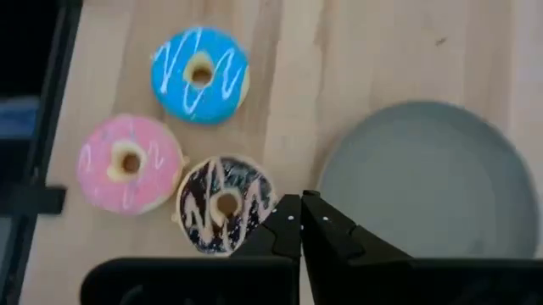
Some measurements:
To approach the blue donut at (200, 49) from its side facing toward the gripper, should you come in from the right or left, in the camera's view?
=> right
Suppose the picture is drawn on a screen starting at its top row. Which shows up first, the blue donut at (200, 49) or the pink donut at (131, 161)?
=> the blue donut
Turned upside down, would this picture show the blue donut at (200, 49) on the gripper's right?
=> yes
